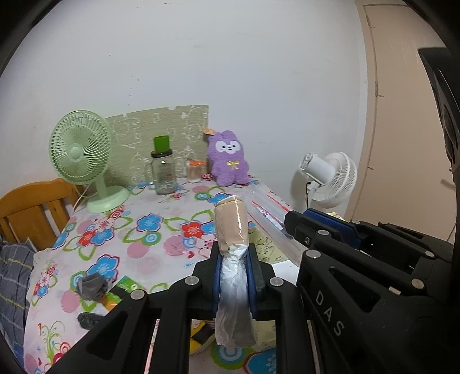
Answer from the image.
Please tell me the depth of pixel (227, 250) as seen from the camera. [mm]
96

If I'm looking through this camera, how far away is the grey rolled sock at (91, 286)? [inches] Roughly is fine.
8

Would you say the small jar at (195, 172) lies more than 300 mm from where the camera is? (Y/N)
Y

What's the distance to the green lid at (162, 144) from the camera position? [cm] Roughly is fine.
49

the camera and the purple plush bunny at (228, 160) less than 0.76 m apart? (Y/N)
Y

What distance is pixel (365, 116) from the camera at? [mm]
828

